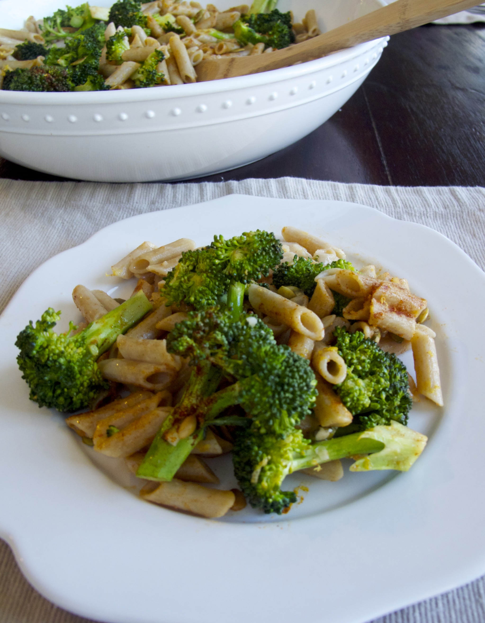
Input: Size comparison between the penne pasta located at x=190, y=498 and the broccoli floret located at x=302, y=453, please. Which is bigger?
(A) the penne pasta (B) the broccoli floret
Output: (B)
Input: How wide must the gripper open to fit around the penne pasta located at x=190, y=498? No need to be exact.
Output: 13 millimetres.
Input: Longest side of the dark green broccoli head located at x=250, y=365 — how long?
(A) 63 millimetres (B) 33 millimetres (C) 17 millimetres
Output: (A)
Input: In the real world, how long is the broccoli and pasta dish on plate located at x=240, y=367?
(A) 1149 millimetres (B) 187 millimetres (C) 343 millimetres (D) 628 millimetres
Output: (B)
